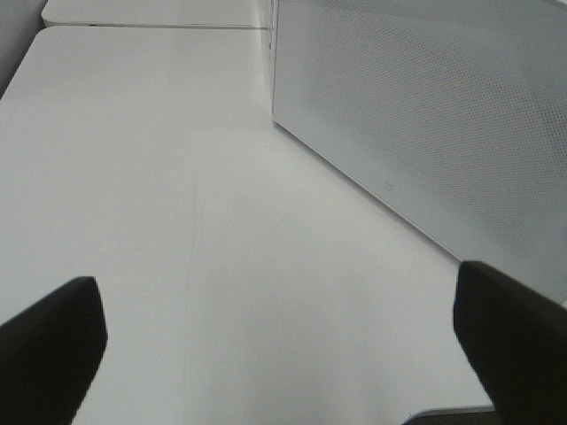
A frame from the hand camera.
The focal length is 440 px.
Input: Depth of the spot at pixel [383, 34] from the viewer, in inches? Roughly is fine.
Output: 14 inches.
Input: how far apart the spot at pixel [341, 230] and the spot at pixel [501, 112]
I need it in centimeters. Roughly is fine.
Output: 19 centimeters.
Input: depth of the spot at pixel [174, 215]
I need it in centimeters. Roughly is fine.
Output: 46 centimeters.
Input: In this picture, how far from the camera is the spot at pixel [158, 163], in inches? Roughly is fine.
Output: 20 inches.
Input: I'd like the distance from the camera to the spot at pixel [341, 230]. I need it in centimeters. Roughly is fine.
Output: 46 centimeters.
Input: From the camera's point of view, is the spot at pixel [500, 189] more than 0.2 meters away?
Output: Yes.
